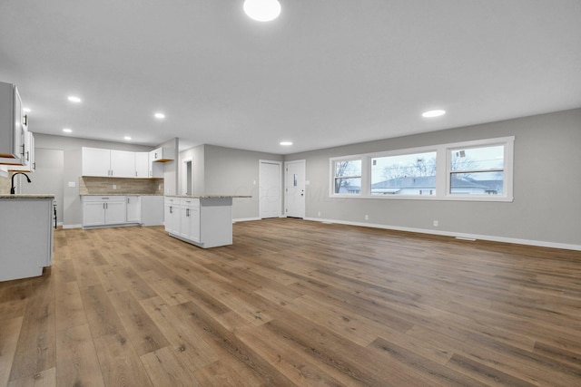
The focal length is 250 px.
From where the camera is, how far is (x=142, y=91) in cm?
366

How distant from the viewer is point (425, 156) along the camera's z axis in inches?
239

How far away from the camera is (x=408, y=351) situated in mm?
1505

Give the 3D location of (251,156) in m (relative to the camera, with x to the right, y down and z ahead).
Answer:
(-1.36, -1.28, 8.66)

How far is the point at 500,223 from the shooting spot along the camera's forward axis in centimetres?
492

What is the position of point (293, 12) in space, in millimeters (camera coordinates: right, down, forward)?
(26, -1457, 2025)

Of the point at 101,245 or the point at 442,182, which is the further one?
the point at 442,182

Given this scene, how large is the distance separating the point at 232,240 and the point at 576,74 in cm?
544

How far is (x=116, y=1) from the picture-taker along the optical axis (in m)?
1.92

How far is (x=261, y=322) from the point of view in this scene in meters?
1.83

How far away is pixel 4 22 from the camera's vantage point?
2.16 metres

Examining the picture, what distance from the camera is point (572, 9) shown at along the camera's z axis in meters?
1.97

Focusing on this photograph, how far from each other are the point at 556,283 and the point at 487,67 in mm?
2465

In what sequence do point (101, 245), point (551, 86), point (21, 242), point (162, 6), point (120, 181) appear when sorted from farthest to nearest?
point (120, 181), point (101, 245), point (551, 86), point (21, 242), point (162, 6)

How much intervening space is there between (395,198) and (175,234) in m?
5.22

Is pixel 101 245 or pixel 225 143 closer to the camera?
pixel 101 245

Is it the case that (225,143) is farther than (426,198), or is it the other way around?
(225,143)

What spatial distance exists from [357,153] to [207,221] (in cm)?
479

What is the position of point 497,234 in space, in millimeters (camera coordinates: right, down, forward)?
(4061, 803, 4961)

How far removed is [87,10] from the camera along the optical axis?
2021 millimetres

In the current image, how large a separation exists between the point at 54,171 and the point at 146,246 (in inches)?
177

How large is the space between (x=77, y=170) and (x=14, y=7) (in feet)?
19.2

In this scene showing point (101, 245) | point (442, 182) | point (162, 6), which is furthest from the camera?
point (442, 182)
